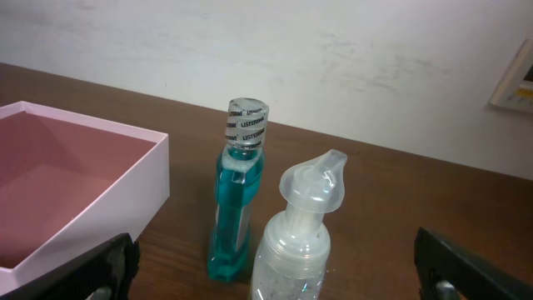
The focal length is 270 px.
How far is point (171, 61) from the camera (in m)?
0.604
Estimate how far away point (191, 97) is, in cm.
63.7
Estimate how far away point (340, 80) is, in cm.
55.7
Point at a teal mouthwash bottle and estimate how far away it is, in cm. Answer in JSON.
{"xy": [241, 157], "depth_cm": 21.0}
